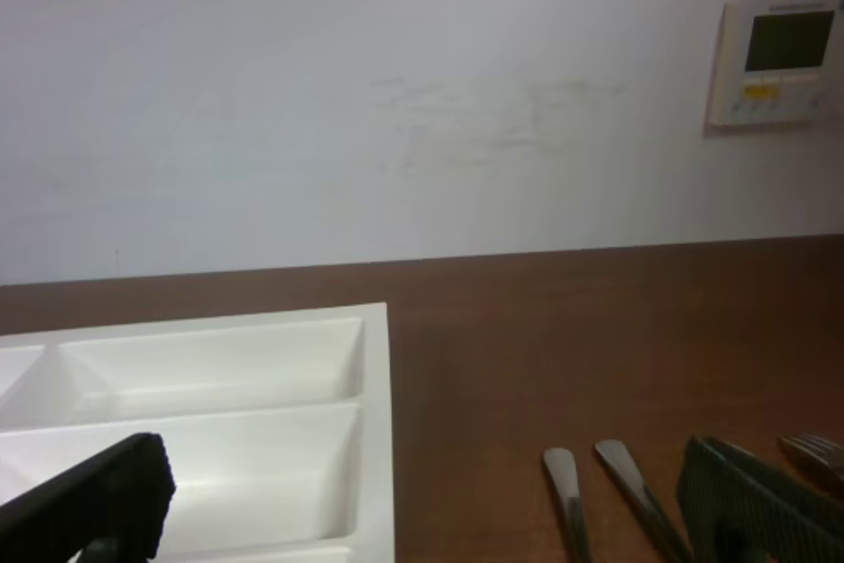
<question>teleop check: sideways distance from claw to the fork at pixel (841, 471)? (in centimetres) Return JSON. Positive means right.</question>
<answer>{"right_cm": 24.6}</answer>
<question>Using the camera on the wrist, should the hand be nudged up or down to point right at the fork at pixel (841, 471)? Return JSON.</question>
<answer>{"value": "down"}</answer>
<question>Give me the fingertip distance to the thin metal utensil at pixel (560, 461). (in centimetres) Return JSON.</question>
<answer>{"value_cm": 27.9}</answer>
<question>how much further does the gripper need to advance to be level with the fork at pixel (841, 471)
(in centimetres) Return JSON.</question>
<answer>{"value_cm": 16.1}</answer>
